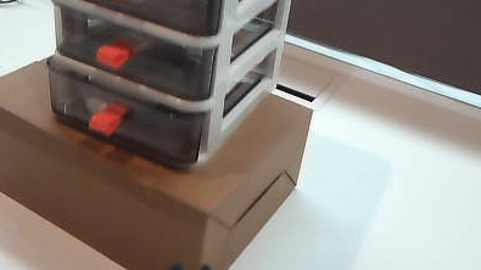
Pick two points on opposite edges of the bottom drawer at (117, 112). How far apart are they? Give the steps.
Actual span ~ 12.1 cm
Opposite edges: (50, 88), (200, 143)
Span in pixels = sqrt((200 - 50)**2 + (143 - 88)**2) = 160 px
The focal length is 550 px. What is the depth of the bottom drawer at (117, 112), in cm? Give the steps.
Depth = focal length * actual span / span in pixels = 550 * 12.1 / 160 = 41.6 cm
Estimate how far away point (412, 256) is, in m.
0.482
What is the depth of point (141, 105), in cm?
37.9
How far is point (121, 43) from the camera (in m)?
0.378
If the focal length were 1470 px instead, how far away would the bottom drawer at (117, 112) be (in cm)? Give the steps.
Depth = focal length * actual span / span in pixels = 1470 * 12.1 / 160 = 111.2 cm
